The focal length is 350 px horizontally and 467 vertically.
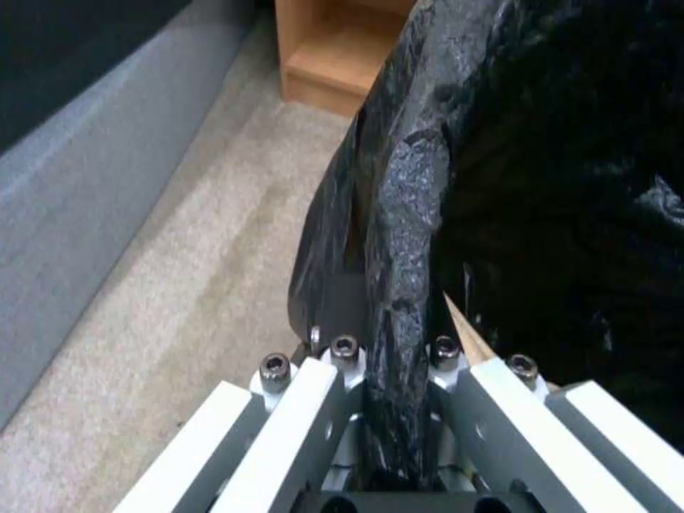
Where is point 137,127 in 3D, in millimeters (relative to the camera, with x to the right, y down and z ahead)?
(-324, -155, 543)

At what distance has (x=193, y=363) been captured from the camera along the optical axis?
478 mm

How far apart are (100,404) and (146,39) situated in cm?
40.5

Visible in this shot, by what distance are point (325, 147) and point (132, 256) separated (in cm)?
38.5

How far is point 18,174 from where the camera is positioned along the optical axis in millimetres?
388

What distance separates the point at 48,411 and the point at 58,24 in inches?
13.93

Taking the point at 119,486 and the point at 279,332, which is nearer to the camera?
the point at 119,486

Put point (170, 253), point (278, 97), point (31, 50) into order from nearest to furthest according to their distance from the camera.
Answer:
point (31, 50)
point (170, 253)
point (278, 97)

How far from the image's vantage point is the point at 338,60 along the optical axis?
30.11 inches

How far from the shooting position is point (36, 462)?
409mm

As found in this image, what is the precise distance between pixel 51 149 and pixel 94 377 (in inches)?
8.80

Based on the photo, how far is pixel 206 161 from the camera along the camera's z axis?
683 mm

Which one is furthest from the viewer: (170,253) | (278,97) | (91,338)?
(278,97)

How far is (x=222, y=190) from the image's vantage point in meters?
0.644

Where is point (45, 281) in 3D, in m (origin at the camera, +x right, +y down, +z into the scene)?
(-0.378, 0.021, 0.438)

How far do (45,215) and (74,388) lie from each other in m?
0.171

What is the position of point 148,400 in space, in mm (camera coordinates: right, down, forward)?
(-253, 137, 449)

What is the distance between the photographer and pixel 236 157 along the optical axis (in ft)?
2.269

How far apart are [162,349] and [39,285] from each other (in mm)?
154

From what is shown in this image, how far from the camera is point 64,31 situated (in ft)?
1.352

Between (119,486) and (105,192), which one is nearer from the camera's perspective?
(119,486)

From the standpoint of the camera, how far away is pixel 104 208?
0.507 m

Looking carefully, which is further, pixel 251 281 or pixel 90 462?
pixel 251 281
